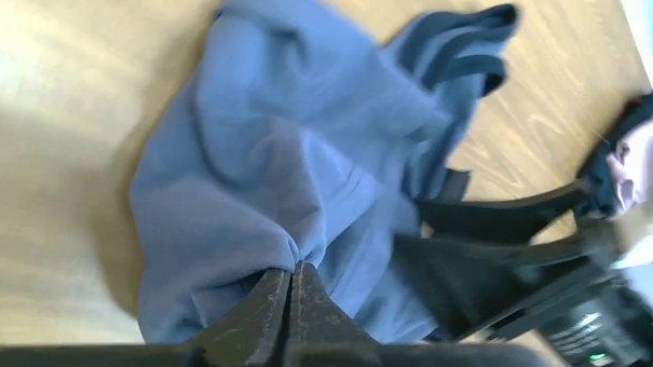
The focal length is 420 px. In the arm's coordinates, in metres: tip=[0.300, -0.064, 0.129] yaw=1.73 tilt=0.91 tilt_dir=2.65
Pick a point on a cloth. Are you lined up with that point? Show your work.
Cloth: at (301, 140)
Where the gripper would land if lowered vertically: (235, 244)
Offset right in the picture ≈ 0.047 m
Offset up in the picture ≈ 0.043 m
Picture right, in the arm's axes = (cos(yaw), sin(yaw)) = (cos(1.73), sin(1.73)) = (-0.159, 0.987)
Picture up, in the arm's axes = (-sin(yaw), cos(yaw)) = (-0.987, -0.159)
Move = offset right × picture right + offset up × picture up = 0.047 × (-0.159, 0.987) + 0.043 × (-0.987, -0.159) = (-0.050, 0.040) m
New position = tip + move = (0.300, -0.064) + (-0.050, 0.040) = (0.250, -0.024) m
Length of the move = √((-0.050)² + 0.040²) = 0.064 m
Lined up (within 0.02 m)? 0.064 ≥ 0.02, so no
